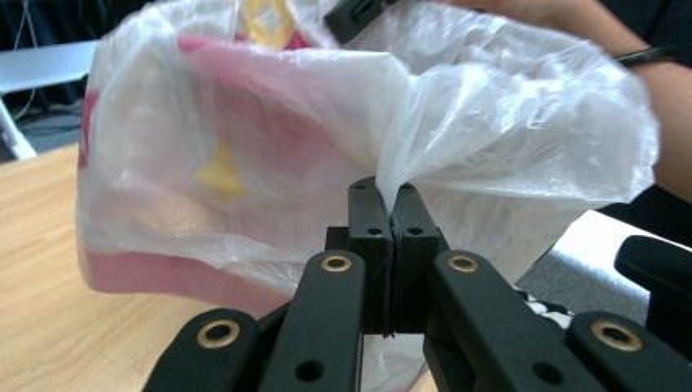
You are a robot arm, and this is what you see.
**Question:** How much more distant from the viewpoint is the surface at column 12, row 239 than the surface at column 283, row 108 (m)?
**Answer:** 0.244 meters.

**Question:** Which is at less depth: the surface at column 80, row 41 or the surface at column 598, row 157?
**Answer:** The surface at column 598, row 157.

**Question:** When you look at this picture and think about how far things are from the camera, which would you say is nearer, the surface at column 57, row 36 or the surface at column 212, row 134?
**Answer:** The surface at column 212, row 134.

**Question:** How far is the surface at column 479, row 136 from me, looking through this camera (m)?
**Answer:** 0.120 meters.

